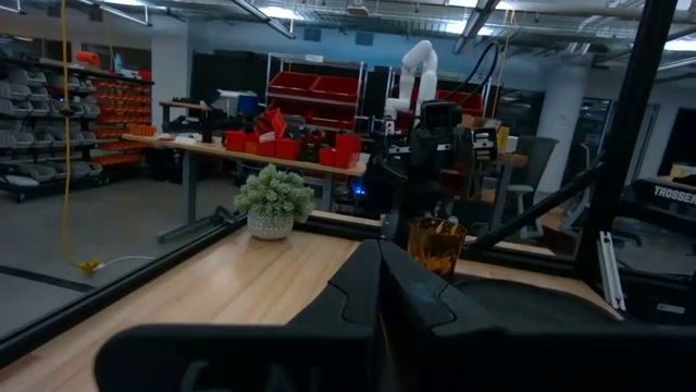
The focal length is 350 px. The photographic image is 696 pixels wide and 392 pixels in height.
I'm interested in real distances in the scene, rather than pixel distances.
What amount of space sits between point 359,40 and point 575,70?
2.847 metres

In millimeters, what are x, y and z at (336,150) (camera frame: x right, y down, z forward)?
(-91, -317, 2321)

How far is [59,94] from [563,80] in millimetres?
5807

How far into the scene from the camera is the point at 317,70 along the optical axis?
4.925m

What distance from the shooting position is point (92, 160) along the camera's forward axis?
13.584ft

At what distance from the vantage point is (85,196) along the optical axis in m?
3.631

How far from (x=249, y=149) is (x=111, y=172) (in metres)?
2.962

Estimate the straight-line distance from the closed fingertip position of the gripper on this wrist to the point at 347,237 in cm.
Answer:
69.9

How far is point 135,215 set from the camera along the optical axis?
10.827ft

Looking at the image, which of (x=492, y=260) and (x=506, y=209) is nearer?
(x=492, y=260)

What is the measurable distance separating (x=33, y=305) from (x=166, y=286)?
1963 mm

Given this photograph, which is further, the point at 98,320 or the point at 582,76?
the point at 582,76

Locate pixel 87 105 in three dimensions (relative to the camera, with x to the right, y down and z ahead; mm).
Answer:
(-2987, -1067, 3957)

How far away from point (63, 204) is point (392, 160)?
153.14 inches

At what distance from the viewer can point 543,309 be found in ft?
1.733

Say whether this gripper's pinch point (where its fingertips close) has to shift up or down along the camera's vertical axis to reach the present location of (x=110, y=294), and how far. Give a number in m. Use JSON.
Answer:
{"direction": "down", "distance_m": 0.101}

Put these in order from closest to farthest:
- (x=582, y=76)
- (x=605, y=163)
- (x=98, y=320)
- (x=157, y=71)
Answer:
(x=98, y=320)
(x=605, y=163)
(x=582, y=76)
(x=157, y=71)

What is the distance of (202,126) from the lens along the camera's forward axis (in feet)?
9.319

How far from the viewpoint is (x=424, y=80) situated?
2.095m

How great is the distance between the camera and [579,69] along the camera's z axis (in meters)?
4.375

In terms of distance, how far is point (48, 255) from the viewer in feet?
7.654

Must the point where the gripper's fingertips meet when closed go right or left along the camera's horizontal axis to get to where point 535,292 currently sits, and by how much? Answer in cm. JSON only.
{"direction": "right", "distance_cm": 29.2}

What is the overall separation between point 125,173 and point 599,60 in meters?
6.230

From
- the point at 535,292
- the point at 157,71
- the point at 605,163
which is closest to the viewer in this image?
the point at 535,292

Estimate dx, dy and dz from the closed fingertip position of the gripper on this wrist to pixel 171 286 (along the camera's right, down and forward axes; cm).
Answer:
(-26.6, 10.6, 39.0)

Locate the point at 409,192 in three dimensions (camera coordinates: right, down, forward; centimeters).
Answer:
(11.8, -1.4, 70.3)

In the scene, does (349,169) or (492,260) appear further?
(349,169)
